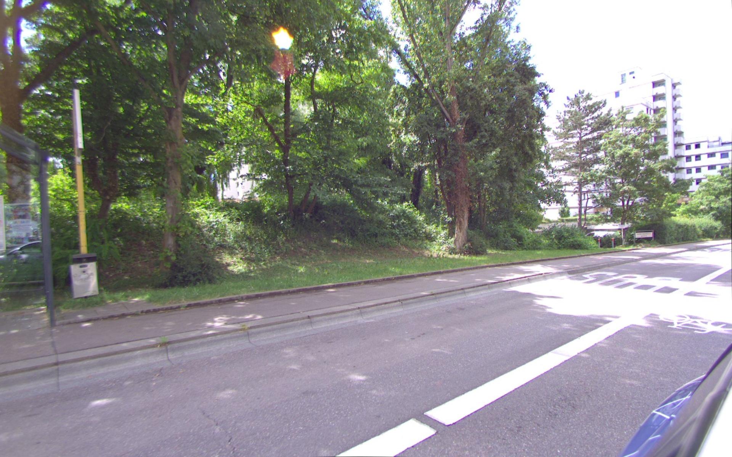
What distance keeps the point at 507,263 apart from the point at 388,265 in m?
4.67

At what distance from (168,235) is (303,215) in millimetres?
7582

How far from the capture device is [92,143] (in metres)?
10.5

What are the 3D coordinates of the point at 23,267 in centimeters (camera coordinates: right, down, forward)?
(-719, 88, 805)

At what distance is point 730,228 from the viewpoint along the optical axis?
43.3 meters

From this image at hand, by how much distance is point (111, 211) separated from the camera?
39.9ft

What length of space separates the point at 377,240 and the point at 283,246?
190 inches

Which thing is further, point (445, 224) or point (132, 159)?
point (445, 224)

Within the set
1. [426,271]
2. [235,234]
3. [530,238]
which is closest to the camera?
[426,271]

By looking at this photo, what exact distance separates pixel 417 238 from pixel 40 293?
44.3 feet

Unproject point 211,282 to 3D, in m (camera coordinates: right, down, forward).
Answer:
(-3.66, 1.37, 9.24)

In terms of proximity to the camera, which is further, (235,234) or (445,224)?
(445,224)

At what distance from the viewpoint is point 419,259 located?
45.2 ft

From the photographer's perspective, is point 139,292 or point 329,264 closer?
point 139,292

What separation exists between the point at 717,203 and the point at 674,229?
19.2 meters

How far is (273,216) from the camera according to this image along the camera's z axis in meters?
15.3

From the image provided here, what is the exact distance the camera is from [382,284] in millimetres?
8664

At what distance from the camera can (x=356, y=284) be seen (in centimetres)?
868

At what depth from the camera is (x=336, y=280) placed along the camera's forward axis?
8714mm

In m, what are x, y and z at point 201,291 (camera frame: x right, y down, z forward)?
(-3.06, 1.23, 7.24)

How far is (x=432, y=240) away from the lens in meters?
18.1

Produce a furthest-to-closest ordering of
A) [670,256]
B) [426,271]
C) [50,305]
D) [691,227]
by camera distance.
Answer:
[691,227] → [670,256] → [426,271] → [50,305]

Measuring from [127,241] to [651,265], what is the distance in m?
18.0
